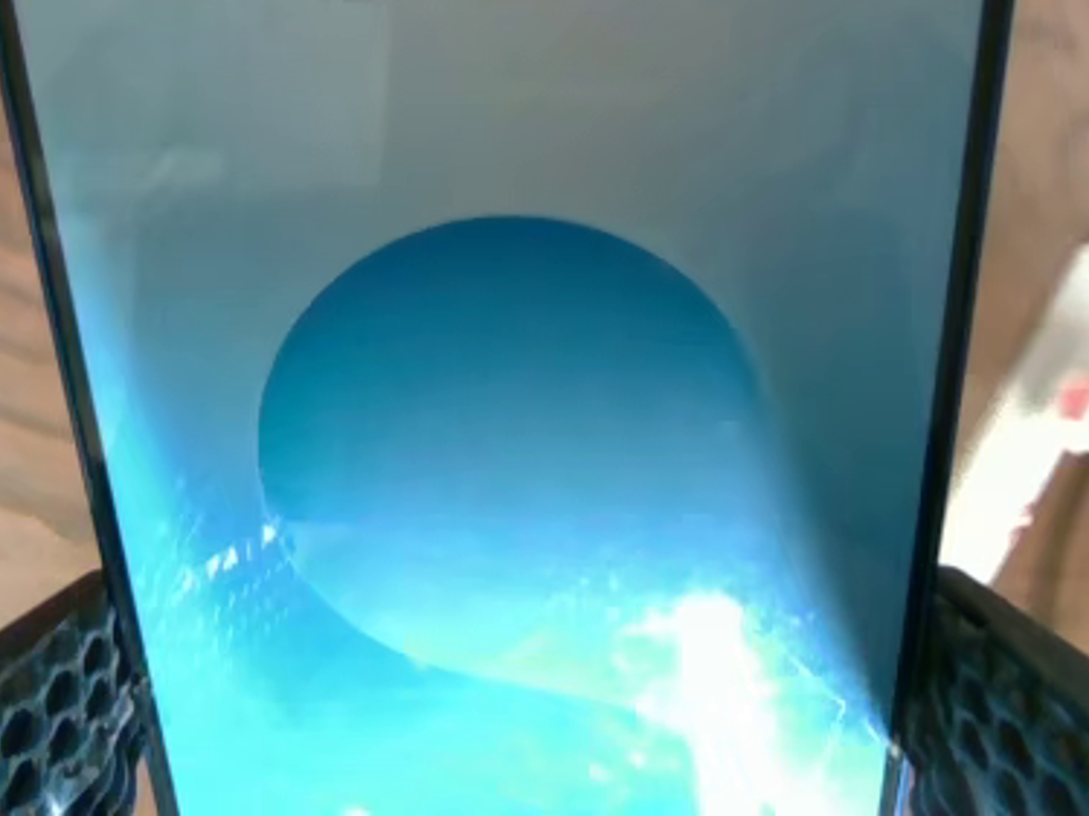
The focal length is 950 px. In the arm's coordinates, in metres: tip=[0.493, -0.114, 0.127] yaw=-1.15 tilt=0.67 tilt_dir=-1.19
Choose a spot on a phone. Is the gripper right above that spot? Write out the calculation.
Phone: at (500, 105)
Where the gripper would land: (494, 628)
Gap right in the picture: about 0.001 m
Gap up in the picture: about 0.053 m
Picture right, in the arm's axes = (cos(yaw), sin(yaw)) = (cos(-1.15), sin(-1.15)) = (0.408, -0.913)
Picture up, in the arm's axes = (-sin(yaw), cos(yaw)) = (0.913, 0.408)
Move = gap right * picture right + gap up * picture up = 0.001 * (0.408, -0.913) + 0.053 * (0.913, 0.408) = (0.049, 0.021) m
New position = tip + move = (0.493, -0.114) + (0.049, 0.021) = (0.542, -0.093) m
Distance to move = sqrt(0.049^2 + 0.021^2) = 0.053 m
Lined up (within 0.02 m)? 0.053 >= 0.02, so no
